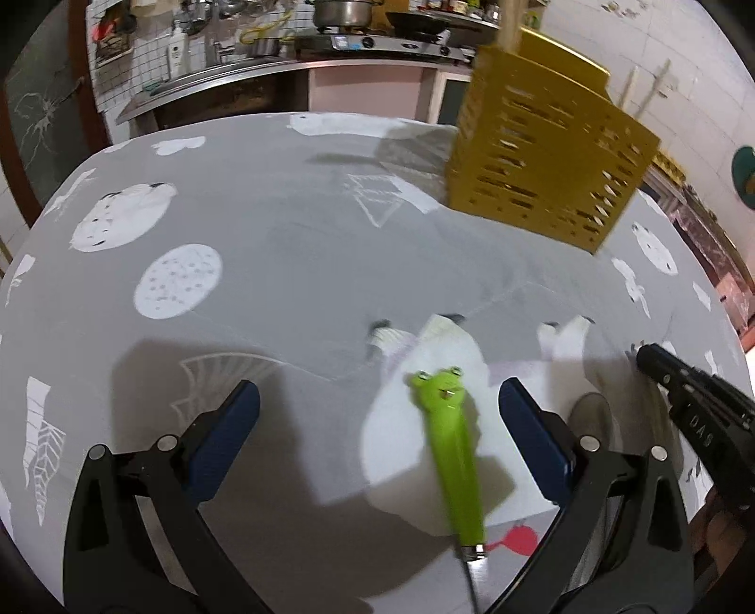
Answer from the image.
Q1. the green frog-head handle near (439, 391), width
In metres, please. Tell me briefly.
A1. 0.02 metres

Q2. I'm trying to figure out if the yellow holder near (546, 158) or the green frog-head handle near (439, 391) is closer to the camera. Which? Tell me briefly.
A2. Closer: the green frog-head handle

